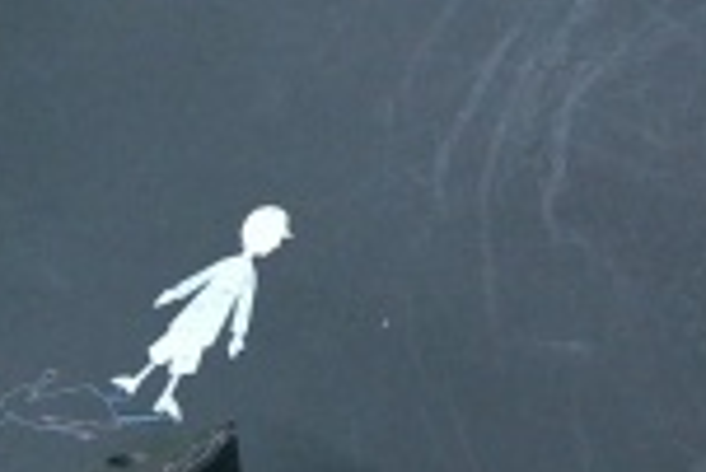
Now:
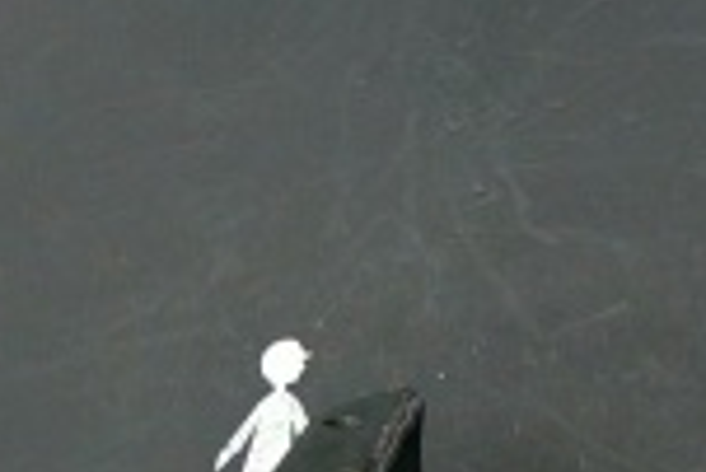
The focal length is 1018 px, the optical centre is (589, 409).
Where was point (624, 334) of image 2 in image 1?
moved
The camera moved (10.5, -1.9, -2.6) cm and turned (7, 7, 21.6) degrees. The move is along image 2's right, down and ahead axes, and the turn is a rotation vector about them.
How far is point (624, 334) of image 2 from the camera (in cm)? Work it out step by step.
In image 1: it moved, so can't triangulate
Depth by eye ≈ 10.2 cm
